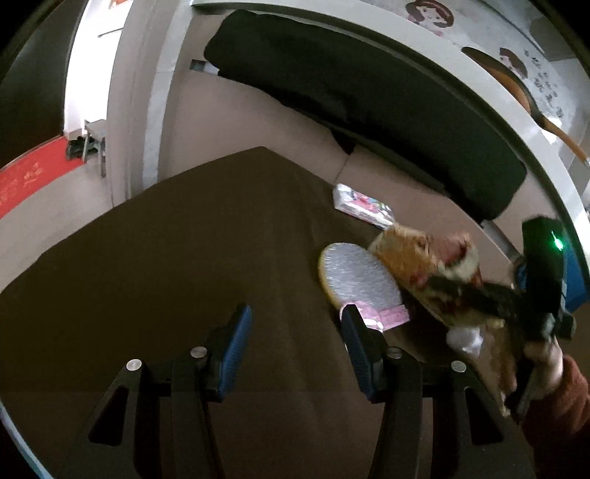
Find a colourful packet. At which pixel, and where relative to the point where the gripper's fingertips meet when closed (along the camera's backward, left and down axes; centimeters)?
(363, 205), offset (-21.4, -10.7, -10.4)

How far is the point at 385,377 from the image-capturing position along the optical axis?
6.7cm

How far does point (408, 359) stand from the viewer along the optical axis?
0.070 meters

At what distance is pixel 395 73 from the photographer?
246mm

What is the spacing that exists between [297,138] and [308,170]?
66mm

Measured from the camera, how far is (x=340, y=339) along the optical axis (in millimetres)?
182

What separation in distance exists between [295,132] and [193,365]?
0.413 meters

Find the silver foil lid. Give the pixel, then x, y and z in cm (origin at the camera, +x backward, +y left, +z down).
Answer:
(359, 275), at (-23.0, -6.6, 2.8)

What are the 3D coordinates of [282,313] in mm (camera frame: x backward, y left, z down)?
(-177, 11, 52)

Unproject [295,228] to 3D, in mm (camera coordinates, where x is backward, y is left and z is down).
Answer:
(-264, 1, -24)

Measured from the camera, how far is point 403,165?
1.079 feet

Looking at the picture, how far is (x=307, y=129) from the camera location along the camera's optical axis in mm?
374

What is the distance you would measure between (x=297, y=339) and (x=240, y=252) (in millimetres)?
93

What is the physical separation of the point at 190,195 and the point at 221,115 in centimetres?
30.6

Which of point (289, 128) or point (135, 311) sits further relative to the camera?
point (289, 128)

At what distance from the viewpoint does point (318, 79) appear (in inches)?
11.41

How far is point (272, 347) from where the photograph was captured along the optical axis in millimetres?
153

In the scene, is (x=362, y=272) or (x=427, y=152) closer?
(x=362, y=272)

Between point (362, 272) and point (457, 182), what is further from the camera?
point (457, 182)
